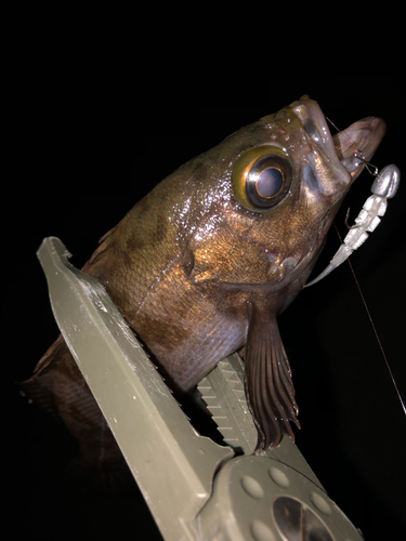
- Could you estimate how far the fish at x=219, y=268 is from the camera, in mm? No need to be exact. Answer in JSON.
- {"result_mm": 144}
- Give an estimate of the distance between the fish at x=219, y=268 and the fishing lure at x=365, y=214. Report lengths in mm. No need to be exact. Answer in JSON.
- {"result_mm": 49}
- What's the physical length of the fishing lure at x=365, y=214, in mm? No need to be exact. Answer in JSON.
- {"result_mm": 46}
